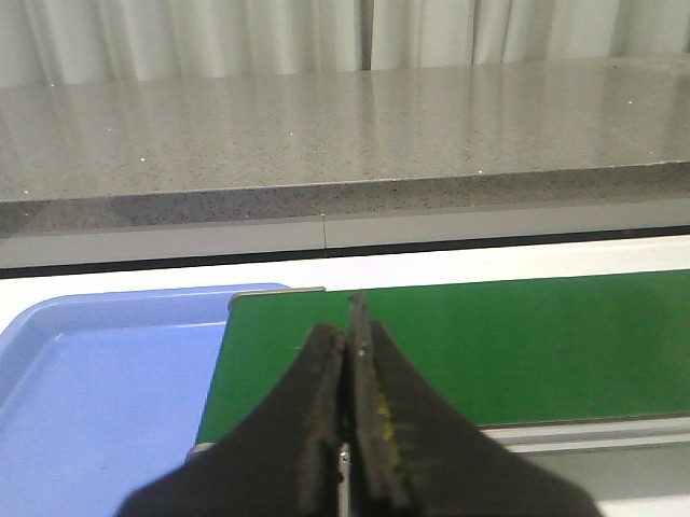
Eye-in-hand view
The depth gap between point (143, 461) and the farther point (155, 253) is nine inches.
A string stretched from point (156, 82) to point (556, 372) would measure thirty-eight inches.
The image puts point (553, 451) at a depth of thirteen inches.
